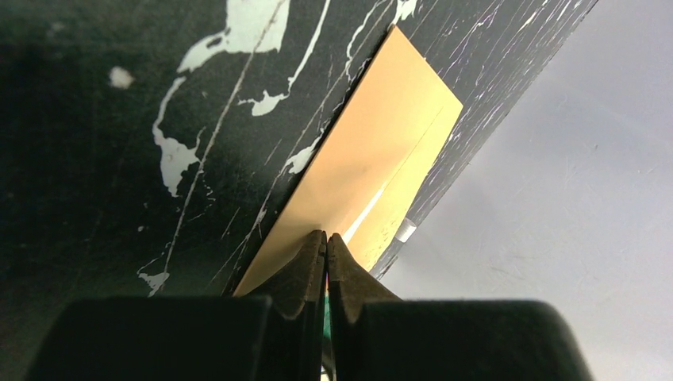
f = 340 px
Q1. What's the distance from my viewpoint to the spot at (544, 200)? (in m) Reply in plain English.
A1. From where the picture was taken, the spot at (544, 200) is about 0.654 metres away.

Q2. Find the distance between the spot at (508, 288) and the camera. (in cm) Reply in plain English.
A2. In camera coordinates, the spot at (508, 288) has a depth of 72.2 centimetres.

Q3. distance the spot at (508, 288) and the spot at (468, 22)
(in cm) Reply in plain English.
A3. Going straight from the spot at (508, 288) to the spot at (468, 22) covers 73.2 centimetres.

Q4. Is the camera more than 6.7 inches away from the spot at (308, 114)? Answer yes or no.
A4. no

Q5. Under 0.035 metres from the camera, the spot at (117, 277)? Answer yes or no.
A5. no

